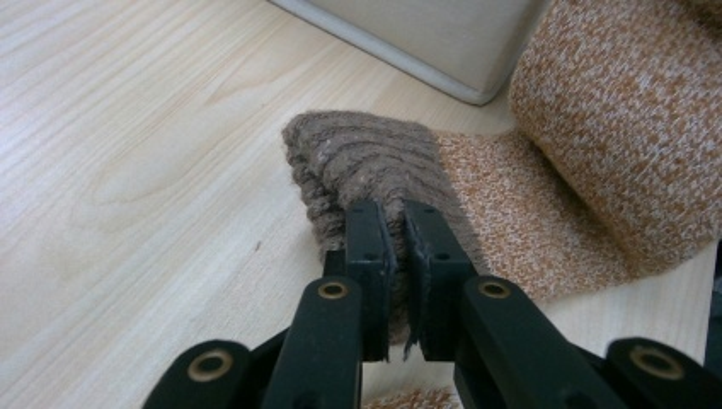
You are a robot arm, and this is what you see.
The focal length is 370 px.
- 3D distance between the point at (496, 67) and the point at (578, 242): 4 inches
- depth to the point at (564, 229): 6 inches
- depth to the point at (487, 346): 2 inches
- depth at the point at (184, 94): 8 inches
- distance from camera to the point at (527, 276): 5 inches
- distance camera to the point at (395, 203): 4 inches
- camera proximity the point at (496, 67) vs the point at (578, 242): the point at (578, 242)
